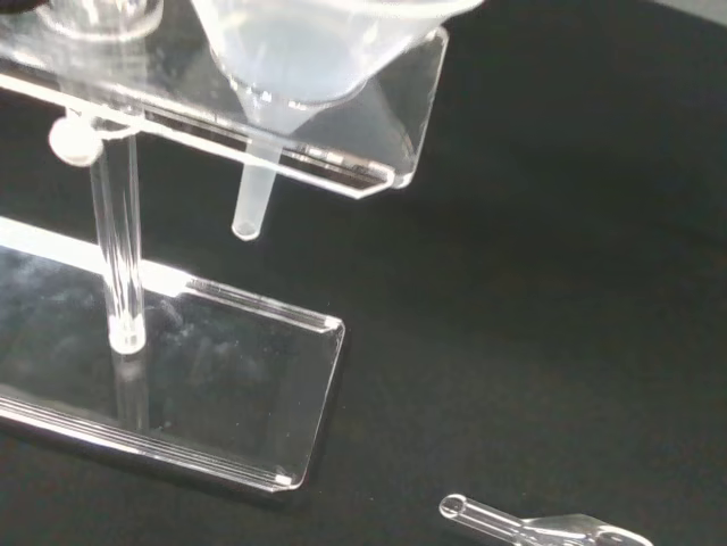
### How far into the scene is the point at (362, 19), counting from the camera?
16.5 centimetres

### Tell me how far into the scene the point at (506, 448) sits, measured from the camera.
35.7 centimetres

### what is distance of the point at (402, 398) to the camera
36.0 centimetres

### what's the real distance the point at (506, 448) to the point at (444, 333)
7.1 centimetres

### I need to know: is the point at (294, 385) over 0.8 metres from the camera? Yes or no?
no

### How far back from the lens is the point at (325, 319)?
37.8 centimetres

